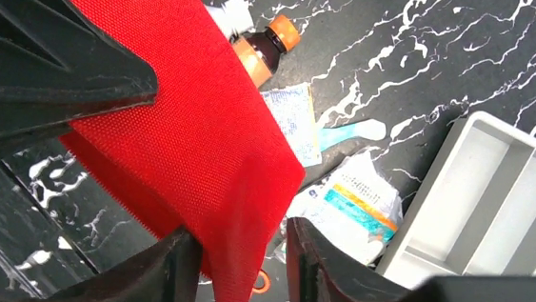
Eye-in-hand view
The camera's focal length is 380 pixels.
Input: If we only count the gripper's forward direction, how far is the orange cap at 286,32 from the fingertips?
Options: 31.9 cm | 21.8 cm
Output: 21.8 cm
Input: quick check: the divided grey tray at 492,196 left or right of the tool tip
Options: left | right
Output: right
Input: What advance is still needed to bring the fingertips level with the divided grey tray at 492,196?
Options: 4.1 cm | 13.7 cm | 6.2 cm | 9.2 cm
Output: 13.7 cm
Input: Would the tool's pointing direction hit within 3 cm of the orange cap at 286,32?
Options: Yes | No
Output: No
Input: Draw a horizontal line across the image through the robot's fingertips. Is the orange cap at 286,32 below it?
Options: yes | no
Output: no
